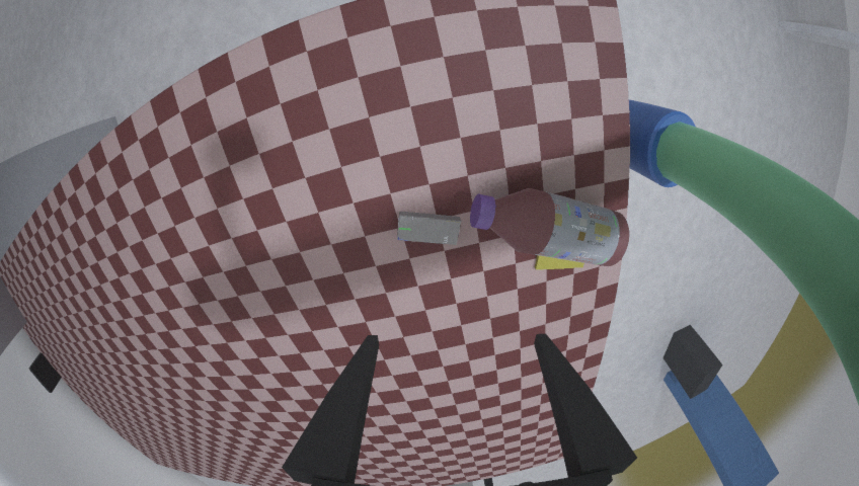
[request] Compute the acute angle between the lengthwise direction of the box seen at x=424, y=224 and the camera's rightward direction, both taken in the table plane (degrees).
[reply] 8
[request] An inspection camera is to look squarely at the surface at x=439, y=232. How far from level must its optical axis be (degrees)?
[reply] 90
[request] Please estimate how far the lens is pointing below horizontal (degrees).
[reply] 60
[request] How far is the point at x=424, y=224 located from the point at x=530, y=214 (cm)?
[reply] 9.9
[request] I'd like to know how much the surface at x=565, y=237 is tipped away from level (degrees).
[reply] 6
